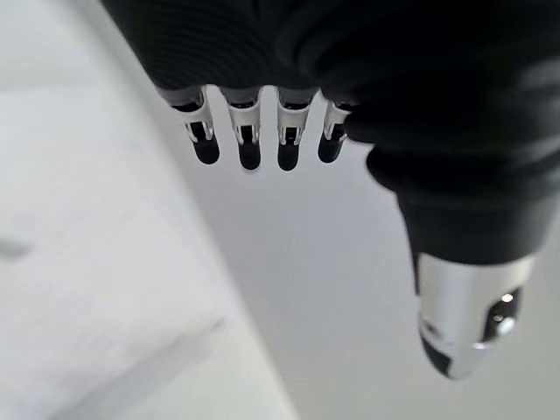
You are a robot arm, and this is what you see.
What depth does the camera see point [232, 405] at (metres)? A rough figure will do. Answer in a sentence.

The depth is 0.48 metres.

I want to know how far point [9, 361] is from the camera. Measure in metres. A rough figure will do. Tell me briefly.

Close to 0.24 metres.

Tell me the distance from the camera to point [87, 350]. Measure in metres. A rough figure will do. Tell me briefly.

Approximately 0.28 metres.

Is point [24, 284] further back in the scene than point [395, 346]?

no

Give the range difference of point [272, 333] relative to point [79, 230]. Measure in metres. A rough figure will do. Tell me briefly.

Roughly 0.27 metres farther from the camera.

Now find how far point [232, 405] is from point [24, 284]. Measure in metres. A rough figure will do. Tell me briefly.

Straight line: 0.38 metres.

